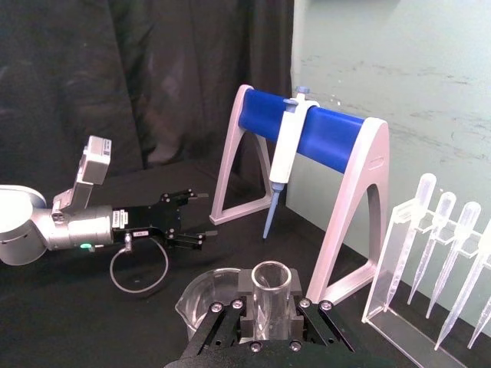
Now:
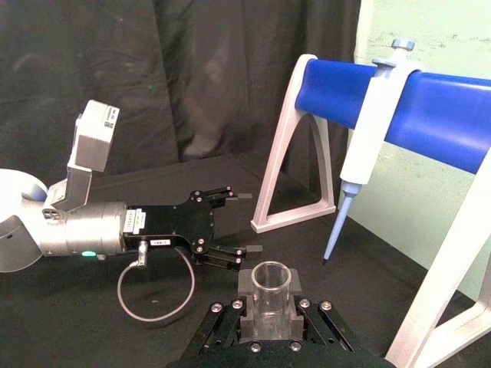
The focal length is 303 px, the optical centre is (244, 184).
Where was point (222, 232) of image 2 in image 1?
[187, 224]
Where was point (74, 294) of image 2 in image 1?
[69, 282]
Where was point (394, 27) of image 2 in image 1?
[319, 51]
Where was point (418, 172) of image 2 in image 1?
hidden
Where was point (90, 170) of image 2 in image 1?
[92, 184]
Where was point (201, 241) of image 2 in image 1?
[172, 230]
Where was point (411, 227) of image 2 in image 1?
hidden
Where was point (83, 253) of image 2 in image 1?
[81, 245]
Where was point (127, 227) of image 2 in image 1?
[115, 223]
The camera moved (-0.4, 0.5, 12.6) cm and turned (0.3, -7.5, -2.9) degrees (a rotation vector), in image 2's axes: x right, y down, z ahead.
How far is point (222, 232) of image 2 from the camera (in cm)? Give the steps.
Same point in image 1: (187, 224)
Lens distortion: small
With the camera's turn undone = (187, 224) rotated by (-0.3, 7.5, 2.9) degrees = (225, 223)
Shift in y = 223 - 232 = -9 px, too small to triangulate
Depth by eye ~ 50.7 cm
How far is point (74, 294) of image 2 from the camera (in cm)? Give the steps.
Same point in image 1: (69, 282)
Lens distortion: small
With the camera's turn undone = (69, 282) rotated by (-0.3, 7.5, 2.9) degrees = (114, 270)
Shift in x = 114 - 74 = 40 px
Pixels from centre = 114 - 244 = -130 px
Depth = (focal length * move right - pixels from centre * move ahead) / shift = (303 * (-0.4) - (-130) * 12.6) / 40 = (-121.2 - (-1638)) / 40 = 1516.8 / 40 = 37.9 cm
